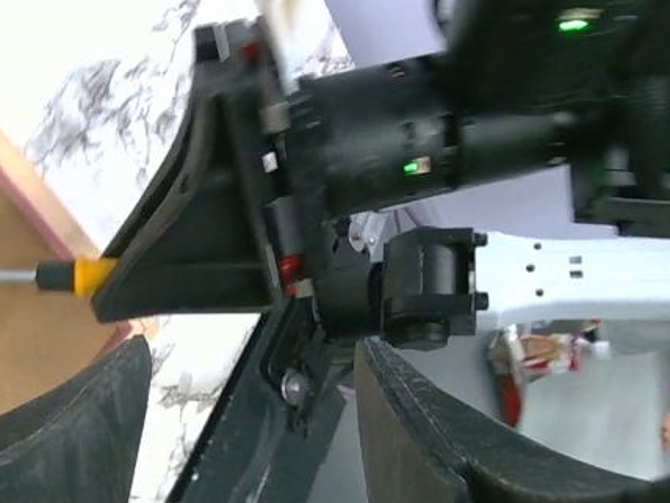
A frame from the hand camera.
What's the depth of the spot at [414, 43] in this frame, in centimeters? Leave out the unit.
67.7
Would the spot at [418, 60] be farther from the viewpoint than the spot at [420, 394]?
yes
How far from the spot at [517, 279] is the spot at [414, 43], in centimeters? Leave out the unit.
34.3
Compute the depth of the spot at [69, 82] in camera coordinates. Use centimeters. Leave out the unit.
35.3
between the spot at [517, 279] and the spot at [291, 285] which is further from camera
spot at [517, 279]
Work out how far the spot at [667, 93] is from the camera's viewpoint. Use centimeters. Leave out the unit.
21.5
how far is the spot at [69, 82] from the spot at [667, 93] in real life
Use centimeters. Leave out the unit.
30.4
